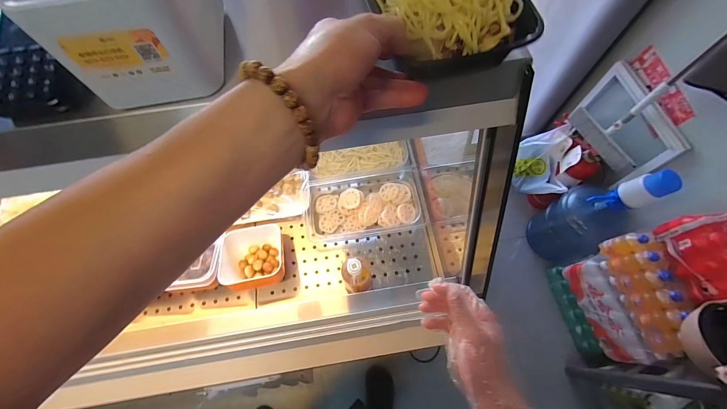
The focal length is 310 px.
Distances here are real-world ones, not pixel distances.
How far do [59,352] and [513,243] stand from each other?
179.1cm

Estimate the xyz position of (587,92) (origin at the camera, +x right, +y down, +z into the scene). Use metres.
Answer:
(0.995, -0.500, 1.385)

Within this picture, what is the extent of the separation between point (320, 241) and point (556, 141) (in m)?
1.18

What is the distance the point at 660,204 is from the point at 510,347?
3.236ft

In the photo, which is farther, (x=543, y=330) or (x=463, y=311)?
(x=543, y=330)

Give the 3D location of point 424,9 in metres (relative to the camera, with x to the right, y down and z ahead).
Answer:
(0.052, -0.167, 0.267)

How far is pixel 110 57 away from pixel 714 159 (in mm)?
1545

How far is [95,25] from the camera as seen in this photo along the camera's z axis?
229 mm

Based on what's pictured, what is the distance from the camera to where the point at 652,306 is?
1.04m

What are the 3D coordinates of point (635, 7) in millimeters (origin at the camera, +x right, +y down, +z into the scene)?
(945, -686, 1083)

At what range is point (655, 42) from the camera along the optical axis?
110.9 centimetres

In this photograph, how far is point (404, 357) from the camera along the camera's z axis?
4.567 ft

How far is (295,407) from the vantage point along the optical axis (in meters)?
1.34

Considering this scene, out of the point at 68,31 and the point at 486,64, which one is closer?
the point at 68,31

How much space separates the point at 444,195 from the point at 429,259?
18.7 cm

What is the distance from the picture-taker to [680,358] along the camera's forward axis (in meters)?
1.04

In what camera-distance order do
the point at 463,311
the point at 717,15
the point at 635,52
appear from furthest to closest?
the point at 635,52, the point at 717,15, the point at 463,311

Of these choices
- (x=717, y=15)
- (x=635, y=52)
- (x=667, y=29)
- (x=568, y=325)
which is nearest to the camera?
(x=717, y=15)

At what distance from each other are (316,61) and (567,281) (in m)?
1.57

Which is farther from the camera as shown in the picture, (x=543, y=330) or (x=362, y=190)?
(x=543, y=330)

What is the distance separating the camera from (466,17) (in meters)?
0.26

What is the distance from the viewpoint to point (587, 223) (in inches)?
50.01

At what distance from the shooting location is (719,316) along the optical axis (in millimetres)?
892
